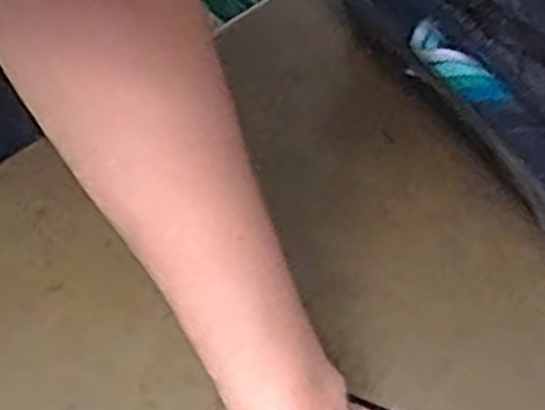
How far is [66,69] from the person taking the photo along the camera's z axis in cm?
27.1

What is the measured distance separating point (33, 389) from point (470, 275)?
0.678ft

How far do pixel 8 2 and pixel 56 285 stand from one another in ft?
0.648

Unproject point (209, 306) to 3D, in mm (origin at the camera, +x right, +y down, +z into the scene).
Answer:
(-21, 35, 304)

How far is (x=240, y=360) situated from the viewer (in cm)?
31.1

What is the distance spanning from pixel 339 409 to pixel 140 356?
0.352 feet

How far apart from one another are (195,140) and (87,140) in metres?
0.034

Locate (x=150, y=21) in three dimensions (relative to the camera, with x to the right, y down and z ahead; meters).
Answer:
(-0.037, -0.056, 0.265)

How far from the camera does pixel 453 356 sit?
400mm

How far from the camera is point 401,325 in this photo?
0.415m

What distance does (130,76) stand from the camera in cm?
27.4

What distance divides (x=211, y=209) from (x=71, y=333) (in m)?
0.153

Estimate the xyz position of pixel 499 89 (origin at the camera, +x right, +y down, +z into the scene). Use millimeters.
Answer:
(101, -51, 366)

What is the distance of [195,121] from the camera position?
0.284 metres

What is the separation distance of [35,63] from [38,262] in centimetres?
18.4

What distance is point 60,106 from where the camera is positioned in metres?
0.282

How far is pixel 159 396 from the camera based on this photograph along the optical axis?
390 mm

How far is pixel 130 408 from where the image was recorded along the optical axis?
0.388 metres
